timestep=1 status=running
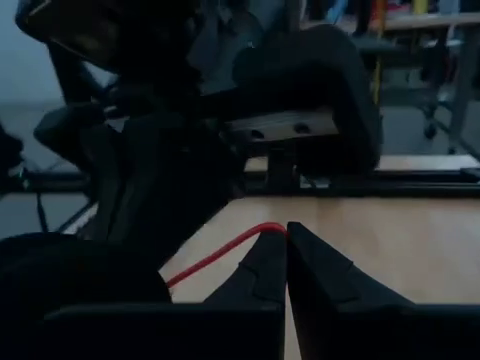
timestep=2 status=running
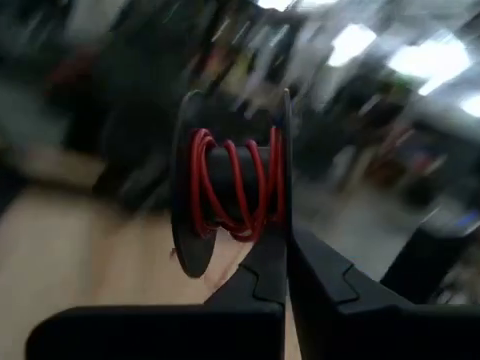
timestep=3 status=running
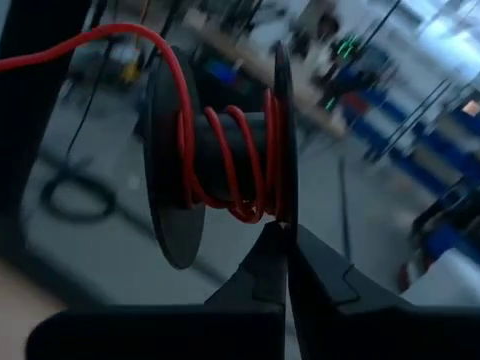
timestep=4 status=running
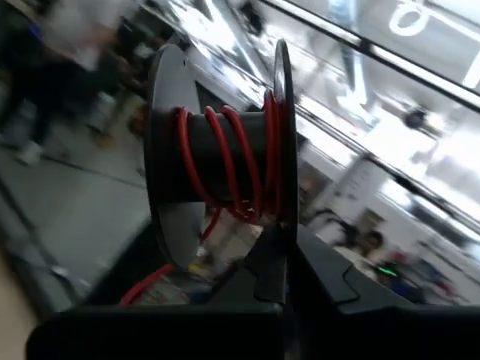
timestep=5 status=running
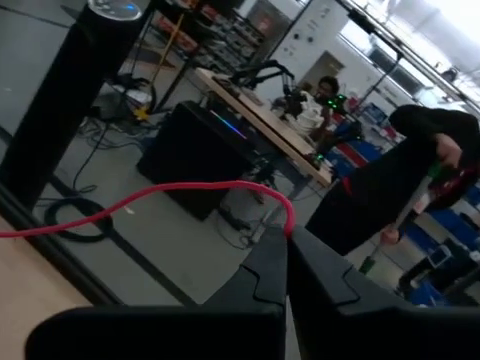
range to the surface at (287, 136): 96.6 in
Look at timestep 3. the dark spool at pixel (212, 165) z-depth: 4.3 in
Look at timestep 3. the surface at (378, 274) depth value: 97.6 in
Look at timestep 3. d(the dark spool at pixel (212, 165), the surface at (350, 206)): 133.8 in
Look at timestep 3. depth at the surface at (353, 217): 122.2 in
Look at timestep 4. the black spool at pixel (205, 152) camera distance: 4.6 in
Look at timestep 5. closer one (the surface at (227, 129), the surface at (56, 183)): the surface at (56, 183)
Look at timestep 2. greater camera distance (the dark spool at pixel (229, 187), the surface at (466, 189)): the surface at (466, 189)
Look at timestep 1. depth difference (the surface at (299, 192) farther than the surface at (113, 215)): 18.0 in
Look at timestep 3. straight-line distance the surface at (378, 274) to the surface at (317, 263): 107.4 in
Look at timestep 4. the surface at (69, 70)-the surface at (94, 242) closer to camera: the surface at (94, 242)
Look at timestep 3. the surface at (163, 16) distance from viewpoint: 98.9 in
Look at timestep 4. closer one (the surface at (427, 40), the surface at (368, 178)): the surface at (427, 40)
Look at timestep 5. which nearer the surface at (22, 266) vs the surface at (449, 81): the surface at (22, 266)
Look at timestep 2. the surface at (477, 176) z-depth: 94.0 in
